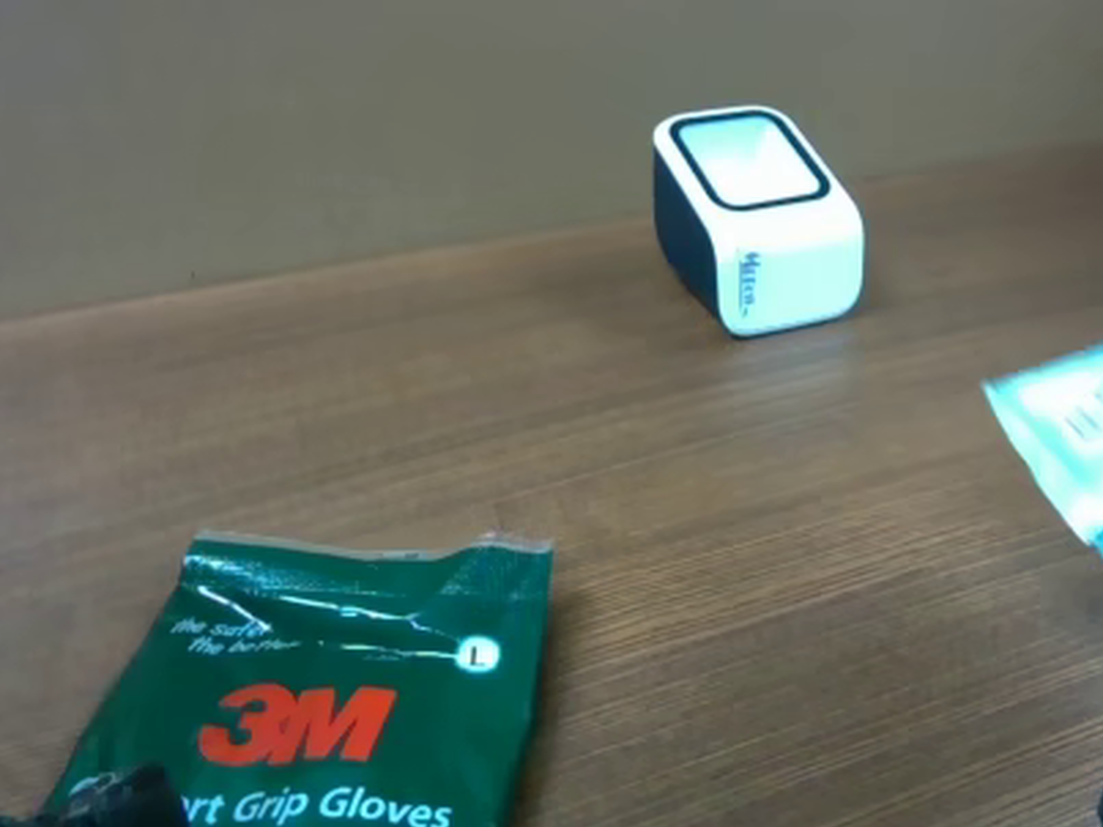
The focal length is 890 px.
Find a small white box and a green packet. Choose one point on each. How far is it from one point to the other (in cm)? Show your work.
Small white box: at (759, 220), depth: about 46.2 cm
Green packet: at (327, 688), depth: about 28.0 cm
Difference in the image plane: about 25.8 cm
Depth difference = 46.2 - 28.0 = 18.2 cm
Total distance = sqrt(difference in the image plane^2 + depth difference^2) = sqrt(25.8^2 + 18.2^2) = 31.6 cm
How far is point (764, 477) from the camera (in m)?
0.388
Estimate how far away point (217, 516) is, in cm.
37.5
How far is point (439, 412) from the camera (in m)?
0.435
